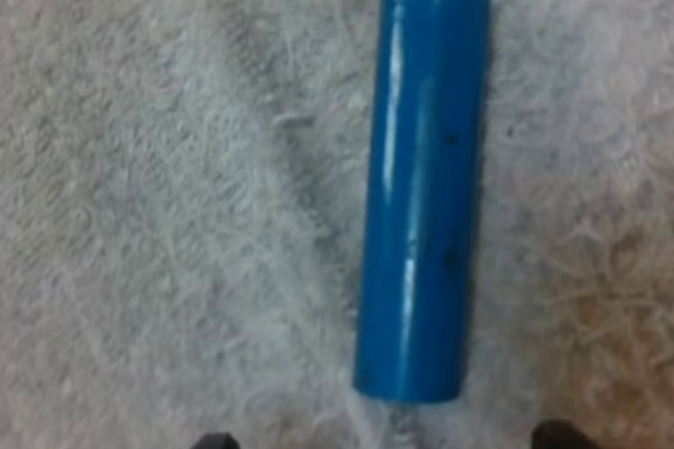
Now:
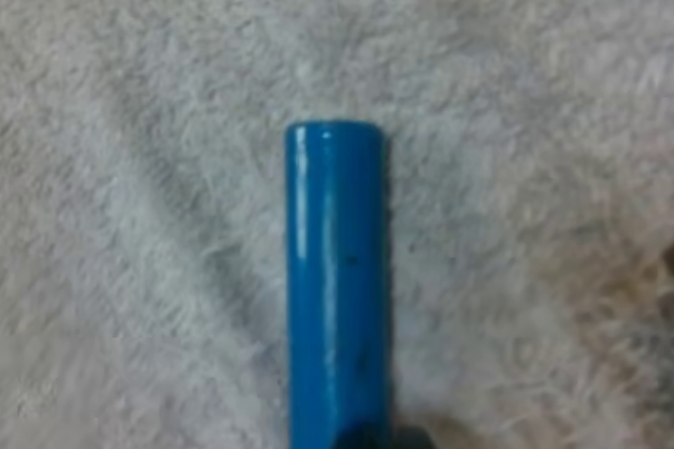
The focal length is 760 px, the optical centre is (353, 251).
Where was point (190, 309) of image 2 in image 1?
[253, 184]
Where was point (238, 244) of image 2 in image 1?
[312, 116]
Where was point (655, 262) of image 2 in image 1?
out of view
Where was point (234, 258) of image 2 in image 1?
[307, 131]
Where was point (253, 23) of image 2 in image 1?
out of view
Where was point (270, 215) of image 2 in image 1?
[353, 86]
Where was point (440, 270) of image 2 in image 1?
[537, 162]
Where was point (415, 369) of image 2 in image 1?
[495, 267]
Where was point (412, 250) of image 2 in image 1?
[509, 136]
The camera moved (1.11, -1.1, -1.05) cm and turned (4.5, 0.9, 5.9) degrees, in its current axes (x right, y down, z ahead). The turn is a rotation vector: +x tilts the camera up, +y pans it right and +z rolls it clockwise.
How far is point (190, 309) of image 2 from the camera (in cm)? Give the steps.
Match in image 1: (253, 184)
Lens distortion: small
Without the rotation = (253, 184) rotated by (-4.5, -0.9, -5.9) degrees = (238, 255)
Parallax in y = 255 - 309 = -54 px
Pixels from centre = 255 - 251 = 4 px
Depth = (focal length * move down - pixels from centre * move ahead) / parallax = (760 * (-1.1) - 4 * (-1.05)) / (-54) = (-836 - (-4.2)) / (-54) = -831.8 / (-54) = 15.4 cm
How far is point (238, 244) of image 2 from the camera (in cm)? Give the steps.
Match in image 1: (312, 116)
Lens distortion: small
Without the rotation = (312, 116) rotated by (-4.5, -0.9, -5.9) degrees = (290, 182)
Parallax in y = 182 - 244 = -62 px
Pixels from centre = 182 - 251 = -69 px
Depth = (focal length * move down - pixels from centre * move ahead) / parallax = (760 * (-1.1) - (-69) * (-1.05)) / (-62) = (-836 - 72.45) / (-62) = -908.45 / (-62) = 14.7 cm
